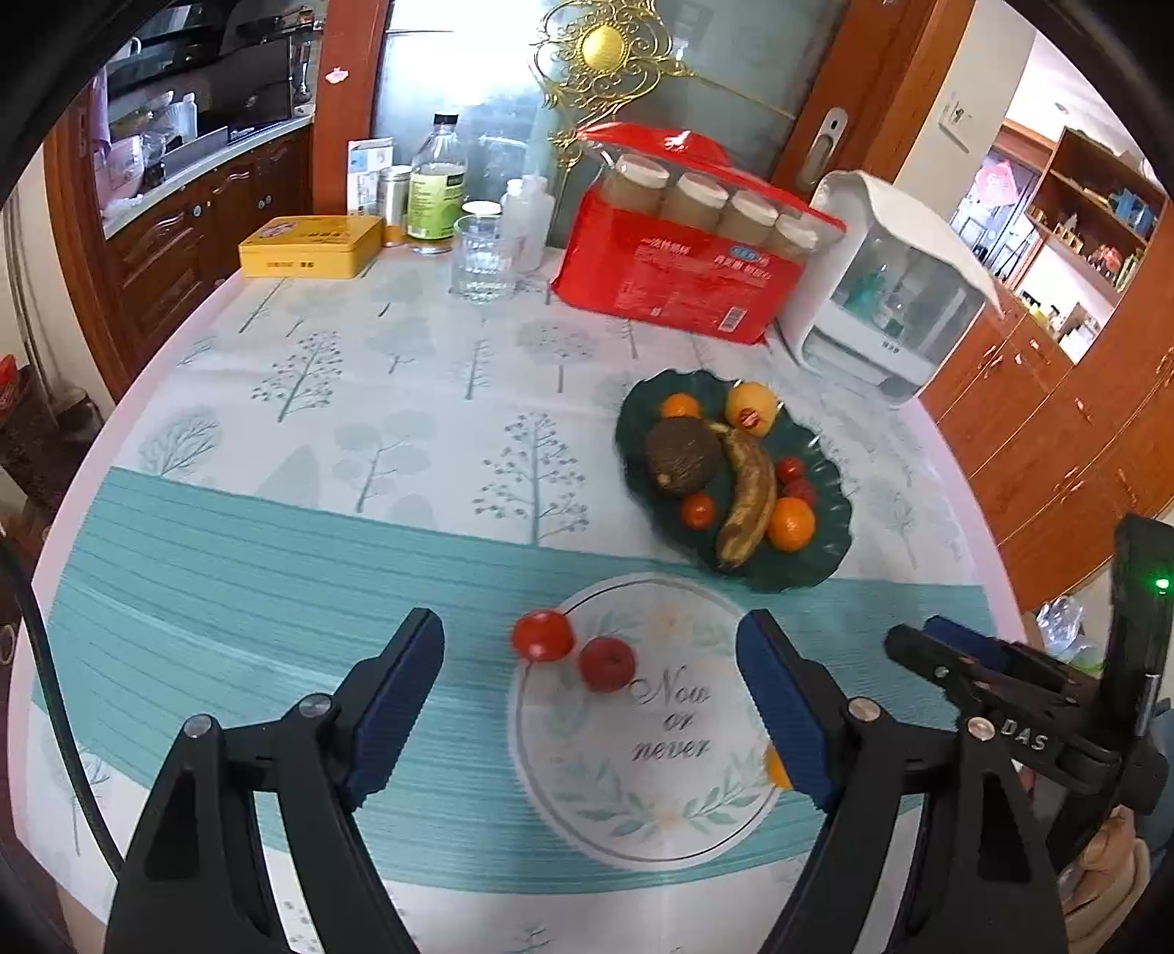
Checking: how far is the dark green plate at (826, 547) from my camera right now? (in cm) Its depth is about 35.6 cm.
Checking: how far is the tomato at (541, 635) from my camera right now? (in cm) Its depth is about 24.7 cm.
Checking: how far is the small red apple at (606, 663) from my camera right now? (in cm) Its depth is about 24.7 cm.
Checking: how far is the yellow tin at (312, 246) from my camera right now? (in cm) Its depth is about 40.5 cm.
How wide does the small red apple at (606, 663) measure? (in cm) Looks like 3.4 cm.
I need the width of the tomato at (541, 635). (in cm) 3.7 cm wide.
